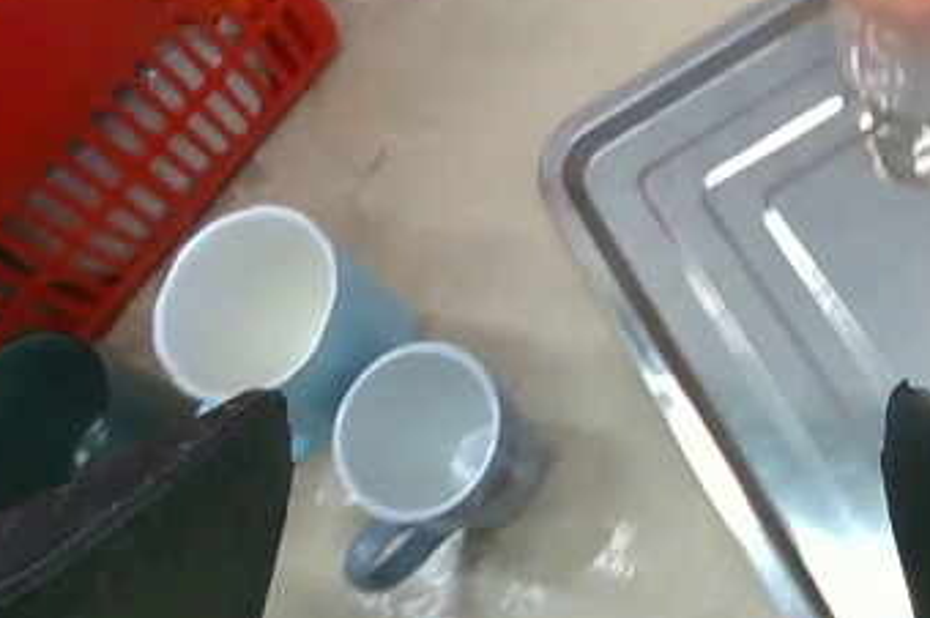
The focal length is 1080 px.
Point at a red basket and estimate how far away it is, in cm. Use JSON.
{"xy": [88, 20], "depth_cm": 45.7}
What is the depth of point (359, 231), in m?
0.558
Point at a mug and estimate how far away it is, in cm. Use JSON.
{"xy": [441, 455], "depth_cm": 46.8}
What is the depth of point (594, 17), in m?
0.567
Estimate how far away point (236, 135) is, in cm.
57.2
